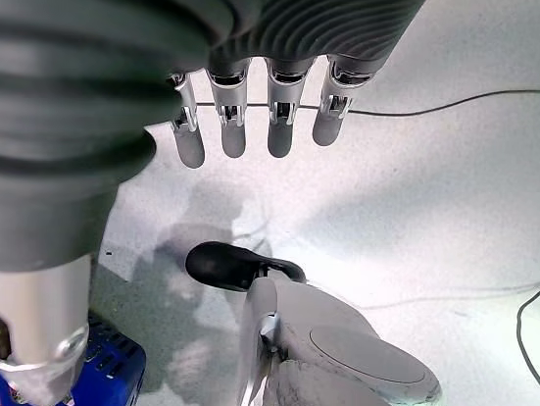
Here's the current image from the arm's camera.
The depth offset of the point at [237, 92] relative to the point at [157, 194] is -394 millimetres.
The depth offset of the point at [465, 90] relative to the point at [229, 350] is 90 millimetres.
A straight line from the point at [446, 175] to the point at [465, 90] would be 159 millimetres long.
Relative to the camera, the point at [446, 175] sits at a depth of 591 millimetres.
